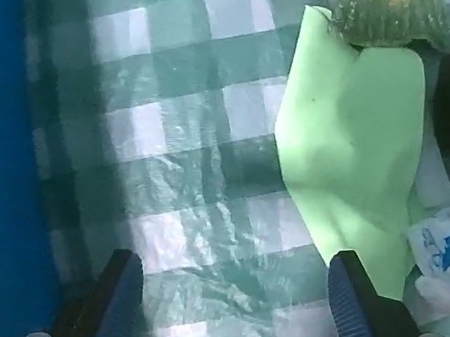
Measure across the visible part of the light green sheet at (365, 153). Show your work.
Real size ≈ 7.5 cm
Opposite edges: (277, 153), (420, 153)
Size in pixels = 420 - 277 = 143 px
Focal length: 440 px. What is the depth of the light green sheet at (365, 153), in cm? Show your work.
Distance from the camera = focal length * real size / size in pixels = 440 * 7.5 / 143 = 23.1 cm
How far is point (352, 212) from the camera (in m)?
0.218
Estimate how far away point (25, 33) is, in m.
0.242
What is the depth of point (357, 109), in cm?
22.0
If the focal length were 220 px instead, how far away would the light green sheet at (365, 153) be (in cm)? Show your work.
Distance from the camera = focal length * real size / size in pixels = 220 * 7.5 / 143 = 11.5 cm
